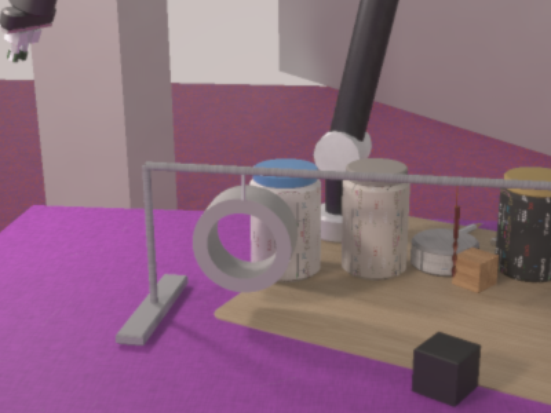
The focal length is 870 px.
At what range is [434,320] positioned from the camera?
3.134 ft

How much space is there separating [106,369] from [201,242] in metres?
0.168

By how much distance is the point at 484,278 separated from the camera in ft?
3.345

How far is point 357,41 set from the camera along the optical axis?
1096 mm

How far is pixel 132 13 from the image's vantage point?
7.661 ft

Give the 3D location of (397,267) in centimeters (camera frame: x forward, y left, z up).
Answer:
(105.5, -14.8, -7.5)

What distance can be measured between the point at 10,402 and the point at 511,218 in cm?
59.5

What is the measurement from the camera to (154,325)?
36.92 inches

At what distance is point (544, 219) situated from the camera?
39.85 inches

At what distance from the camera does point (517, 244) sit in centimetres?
103.4

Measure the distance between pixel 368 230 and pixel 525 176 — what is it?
200 millimetres

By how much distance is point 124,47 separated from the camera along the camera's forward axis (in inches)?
89.52

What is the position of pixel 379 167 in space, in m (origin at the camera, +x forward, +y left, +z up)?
(1.042, -0.125, 0.047)

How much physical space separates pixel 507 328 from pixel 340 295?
0.195 m

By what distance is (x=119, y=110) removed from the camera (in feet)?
7.510

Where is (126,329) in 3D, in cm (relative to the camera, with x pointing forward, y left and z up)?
(91.7, 15.6, -12.9)
